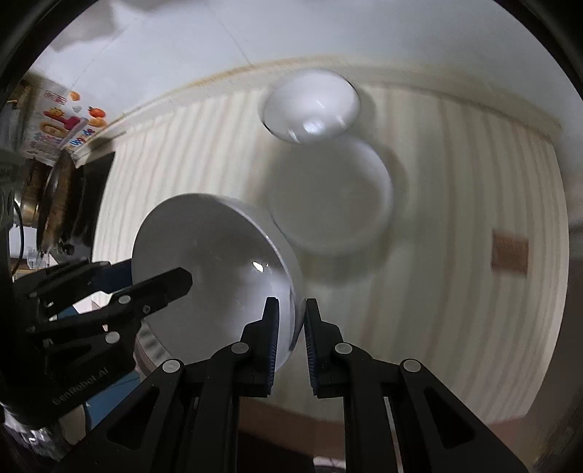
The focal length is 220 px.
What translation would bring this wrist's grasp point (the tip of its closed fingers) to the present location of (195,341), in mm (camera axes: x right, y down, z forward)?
(-75, 36, 22)

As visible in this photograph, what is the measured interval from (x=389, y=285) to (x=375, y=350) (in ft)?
0.249

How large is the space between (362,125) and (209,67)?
0.804 feet

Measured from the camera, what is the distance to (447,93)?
0.189 m

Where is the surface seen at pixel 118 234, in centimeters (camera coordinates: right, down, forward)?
(-37.0, -2.4, 37.5)

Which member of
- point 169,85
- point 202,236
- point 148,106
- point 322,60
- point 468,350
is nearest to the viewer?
point 202,236

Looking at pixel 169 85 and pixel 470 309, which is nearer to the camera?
pixel 470 309

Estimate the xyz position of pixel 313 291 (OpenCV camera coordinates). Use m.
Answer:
(0.024, 0.050, 0.247)

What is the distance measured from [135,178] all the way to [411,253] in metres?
0.505

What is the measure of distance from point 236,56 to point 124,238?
388 mm

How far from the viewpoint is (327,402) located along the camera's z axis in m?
0.230

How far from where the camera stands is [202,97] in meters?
0.318

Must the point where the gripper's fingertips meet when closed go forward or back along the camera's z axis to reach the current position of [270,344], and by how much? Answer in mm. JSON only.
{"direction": "back", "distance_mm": 51}

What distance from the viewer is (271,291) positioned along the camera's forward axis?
155 millimetres

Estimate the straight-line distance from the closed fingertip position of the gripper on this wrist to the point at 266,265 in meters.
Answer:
0.040

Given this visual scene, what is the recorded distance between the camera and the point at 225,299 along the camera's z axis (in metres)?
0.161

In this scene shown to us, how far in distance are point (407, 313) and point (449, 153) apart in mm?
198

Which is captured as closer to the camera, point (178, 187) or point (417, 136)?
point (417, 136)

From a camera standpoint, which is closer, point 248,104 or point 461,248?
point 461,248

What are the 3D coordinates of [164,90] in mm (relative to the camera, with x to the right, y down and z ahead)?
(-235, -289, 291)

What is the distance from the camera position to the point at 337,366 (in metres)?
0.069

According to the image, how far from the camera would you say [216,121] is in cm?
31.3

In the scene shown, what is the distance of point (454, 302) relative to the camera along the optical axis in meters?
0.197

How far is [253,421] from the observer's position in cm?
25.3

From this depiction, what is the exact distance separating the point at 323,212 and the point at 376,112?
0.153 metres

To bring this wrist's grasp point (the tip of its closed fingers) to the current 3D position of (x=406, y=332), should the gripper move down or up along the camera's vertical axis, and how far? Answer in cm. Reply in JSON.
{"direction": "down", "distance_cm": 5.9}

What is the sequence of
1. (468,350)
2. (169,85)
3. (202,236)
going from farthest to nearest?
(169,85)
(468,350)
(202,236)
